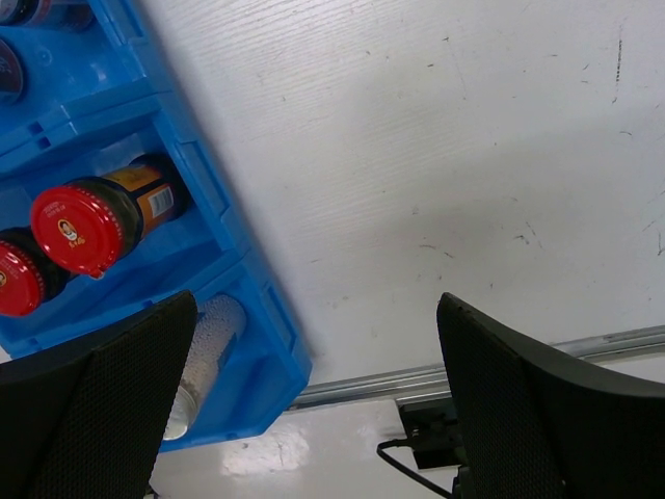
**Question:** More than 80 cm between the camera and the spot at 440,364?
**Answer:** No.

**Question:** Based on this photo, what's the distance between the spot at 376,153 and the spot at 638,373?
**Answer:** Approx. 35.8 cm.

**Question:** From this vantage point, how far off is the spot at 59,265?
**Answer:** Approx. 32.7 cm.

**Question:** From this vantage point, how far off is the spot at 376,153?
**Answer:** Approx. 36.7 cm.

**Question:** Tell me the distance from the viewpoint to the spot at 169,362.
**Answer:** Approx. 12.6 cm.

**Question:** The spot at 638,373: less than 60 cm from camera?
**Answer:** Yes.

